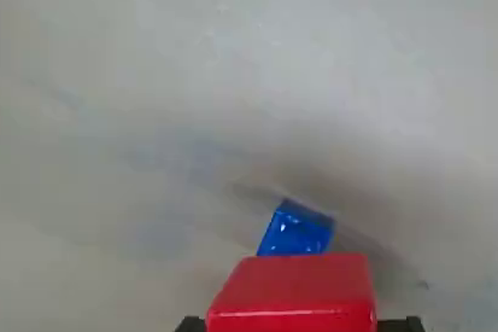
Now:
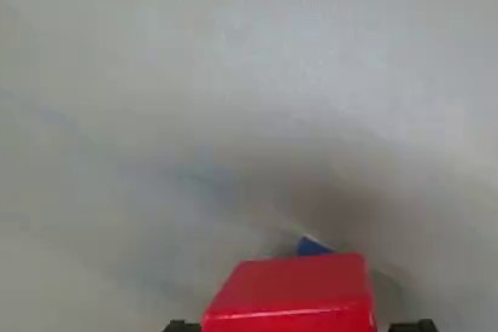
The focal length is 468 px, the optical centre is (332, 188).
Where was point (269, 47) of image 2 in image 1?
[252, 31]
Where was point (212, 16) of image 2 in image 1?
[202, 4]
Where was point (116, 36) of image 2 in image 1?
[118, 24]
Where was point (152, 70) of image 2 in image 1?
[150, 53]
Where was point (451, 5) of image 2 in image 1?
out of view
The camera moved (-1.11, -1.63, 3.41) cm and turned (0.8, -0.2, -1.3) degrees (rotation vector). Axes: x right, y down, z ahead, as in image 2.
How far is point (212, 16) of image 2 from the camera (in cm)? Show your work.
Match in image 1: (202, 4)
Lens distortion: small
With the camera's turn undone = (202, 4) rotated by (-0.8, 0.2, 1.3) degrees = (209, 9)
Shift in y = 9 - 16 = -7 px, too small to triangulate
Depth by eye ~ 21.9 cm
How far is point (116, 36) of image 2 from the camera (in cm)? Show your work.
Match in image 1: (118, 24)
Lens distortion: small
With the camera's turn undone = (118, 24) rotated by (-0.8, 0.2, 1.3) degrees = (125, 27)
Shift in x = 125 - 116 = 9 px, too small to triangulate
Depth by eye ~ 22.1 cm
